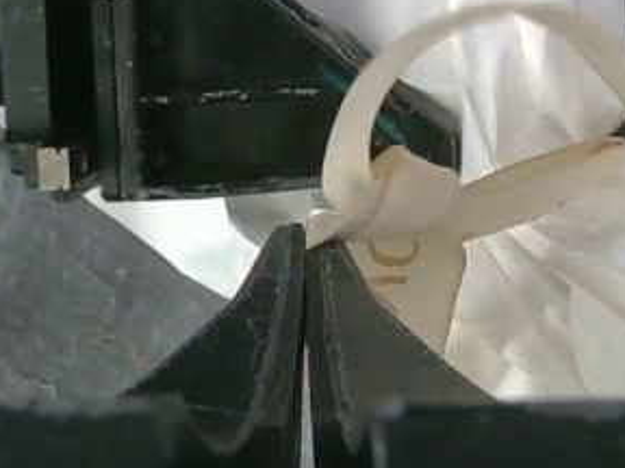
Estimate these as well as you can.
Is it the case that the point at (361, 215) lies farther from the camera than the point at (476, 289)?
No.
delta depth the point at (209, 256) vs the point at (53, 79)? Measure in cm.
11.9 cm.
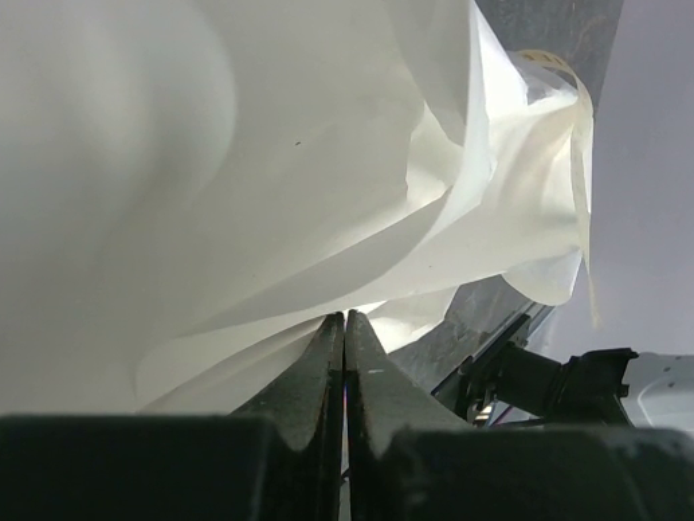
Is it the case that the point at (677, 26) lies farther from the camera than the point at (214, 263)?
Yes.
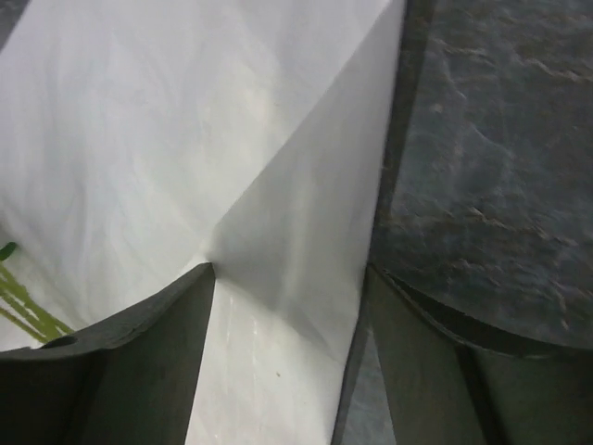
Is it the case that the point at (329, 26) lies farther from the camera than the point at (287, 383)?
No.
